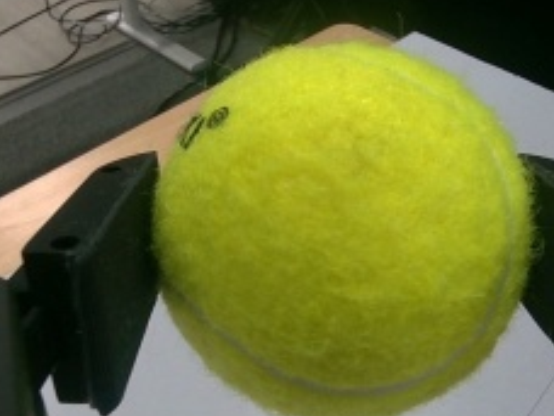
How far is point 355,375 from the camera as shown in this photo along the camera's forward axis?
85 millimetres

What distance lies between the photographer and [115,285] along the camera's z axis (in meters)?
0.09

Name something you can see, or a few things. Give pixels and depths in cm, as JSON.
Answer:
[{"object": "ball", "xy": [338, 229], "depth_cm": 8.2}]

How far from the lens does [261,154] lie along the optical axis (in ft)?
0.28

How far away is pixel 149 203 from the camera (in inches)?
4.05

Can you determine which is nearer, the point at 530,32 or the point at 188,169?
the point at 188,169

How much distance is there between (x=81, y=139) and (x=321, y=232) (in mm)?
1594

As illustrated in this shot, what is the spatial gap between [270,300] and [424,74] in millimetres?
47

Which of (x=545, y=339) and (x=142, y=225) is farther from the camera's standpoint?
(x=545, y=339)

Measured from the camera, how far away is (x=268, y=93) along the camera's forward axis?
9.0 cm

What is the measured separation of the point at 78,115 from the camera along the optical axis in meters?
1.65

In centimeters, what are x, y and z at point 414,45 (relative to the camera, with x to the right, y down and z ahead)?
(14.8, -17.5, 57.0)

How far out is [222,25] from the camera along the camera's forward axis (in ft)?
6.68

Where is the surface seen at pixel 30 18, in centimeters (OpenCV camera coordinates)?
(-96.1, -73.8, 212.5)

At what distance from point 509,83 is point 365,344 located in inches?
19.81

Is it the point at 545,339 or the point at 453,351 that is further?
the point at 545,339

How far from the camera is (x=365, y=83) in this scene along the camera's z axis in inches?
3.45

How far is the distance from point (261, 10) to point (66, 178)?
175.7 centimetres
